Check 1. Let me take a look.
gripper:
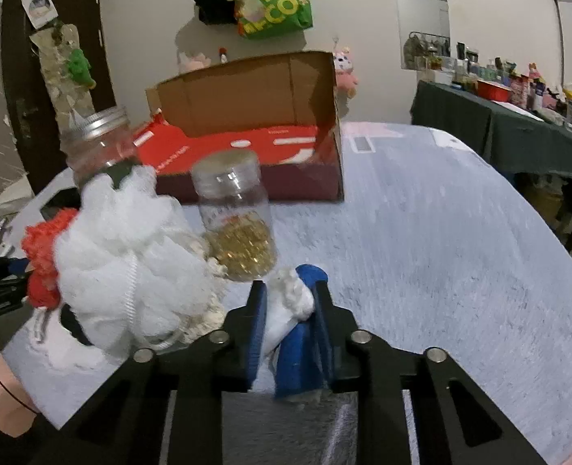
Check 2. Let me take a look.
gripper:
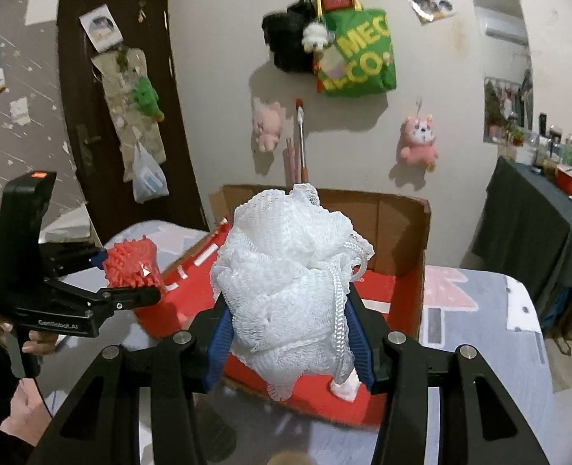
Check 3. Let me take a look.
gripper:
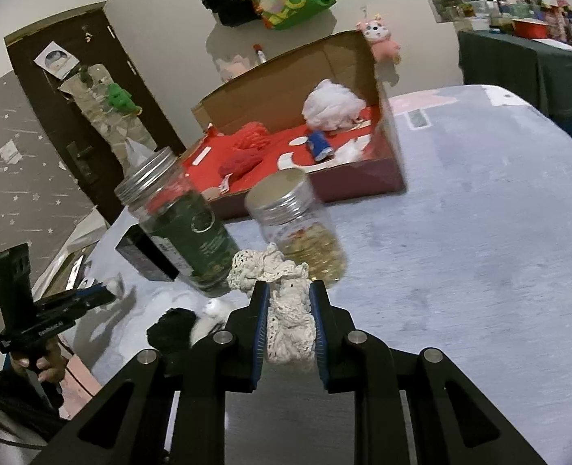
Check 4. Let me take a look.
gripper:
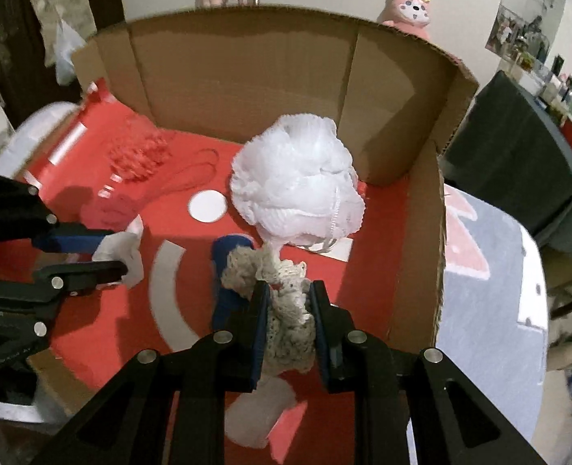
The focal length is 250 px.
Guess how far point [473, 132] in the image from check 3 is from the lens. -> 0.210 metres
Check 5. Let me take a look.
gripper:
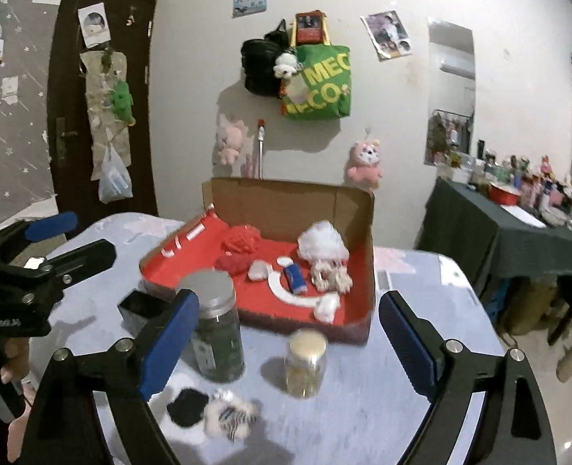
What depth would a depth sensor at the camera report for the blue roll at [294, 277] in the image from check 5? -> 0.419 metres
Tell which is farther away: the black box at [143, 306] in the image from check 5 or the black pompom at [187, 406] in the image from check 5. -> The black box
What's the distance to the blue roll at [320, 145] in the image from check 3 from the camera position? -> 0.302 metres
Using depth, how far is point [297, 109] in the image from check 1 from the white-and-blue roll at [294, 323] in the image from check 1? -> 0.396 metres
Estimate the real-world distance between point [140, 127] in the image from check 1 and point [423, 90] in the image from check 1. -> 1.213 metres
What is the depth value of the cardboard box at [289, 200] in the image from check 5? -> 0.522 metres
